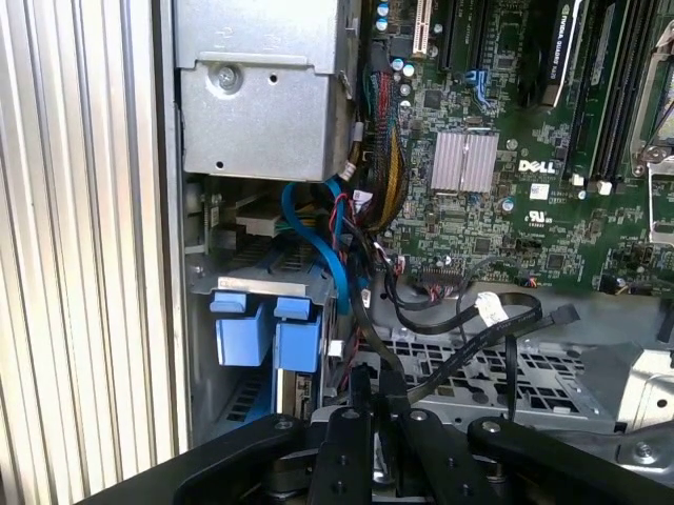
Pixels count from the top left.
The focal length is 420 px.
<question>From the motherboard at (x=507, y=158), how far is the point at (x=452, y=286)? Tell me briefly.</question>
<answer>About 10.5 cm apart.</answer>
